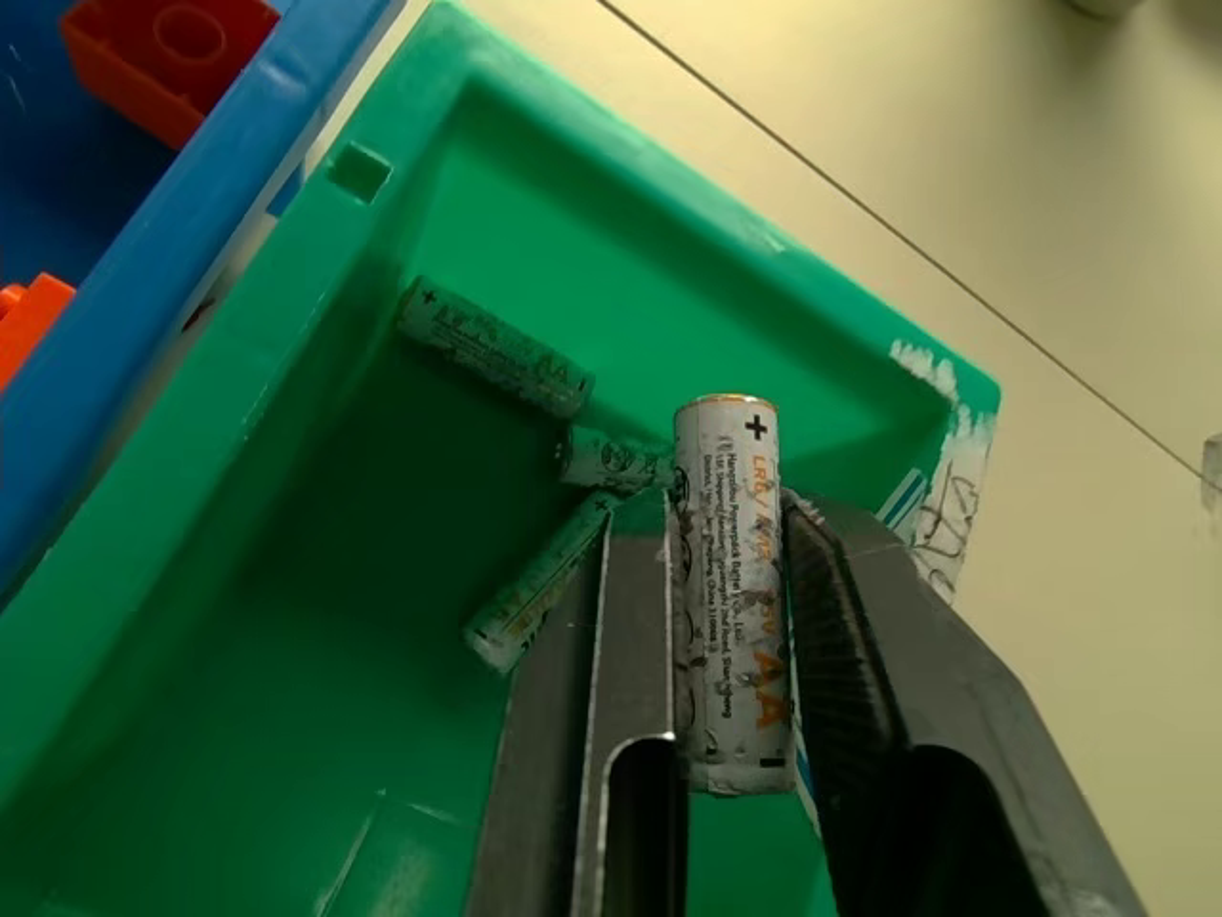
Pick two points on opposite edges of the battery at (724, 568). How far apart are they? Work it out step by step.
Physical size ~ 4.7 cm
Edges: (715, 394), (737, 794)
Apparent size = sqrt((737 - 715)**2 + (794 - 394)**2) = 401 px
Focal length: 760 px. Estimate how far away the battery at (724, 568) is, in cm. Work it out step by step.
Distance from the camera = focal length * physical size / apparent size = 760 * 4.7 / 401 = 8.9 cm
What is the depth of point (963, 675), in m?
0.06
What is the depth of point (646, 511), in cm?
8.7
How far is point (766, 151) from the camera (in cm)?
24.8
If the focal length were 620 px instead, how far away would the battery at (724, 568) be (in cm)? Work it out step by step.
Distance from the camera = focal length * physical size / apparent size = 620 * 4.7 / 401 = 7.3 cm
